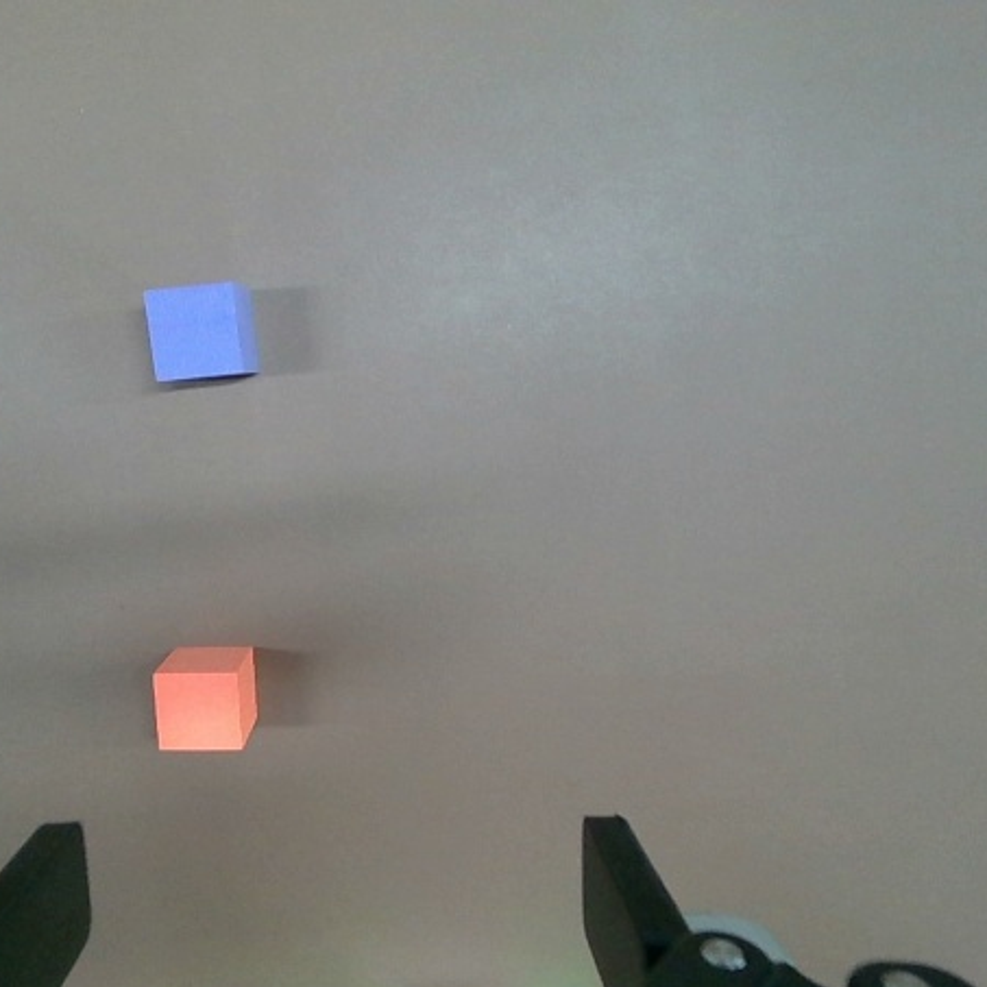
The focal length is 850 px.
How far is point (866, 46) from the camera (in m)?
0.566
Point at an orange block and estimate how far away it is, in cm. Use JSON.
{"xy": [203, 685], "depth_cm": 61.0}
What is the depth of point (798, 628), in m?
0.647
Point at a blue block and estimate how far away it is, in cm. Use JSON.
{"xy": [199, 325], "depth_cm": 56.4}
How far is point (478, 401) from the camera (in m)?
0.623
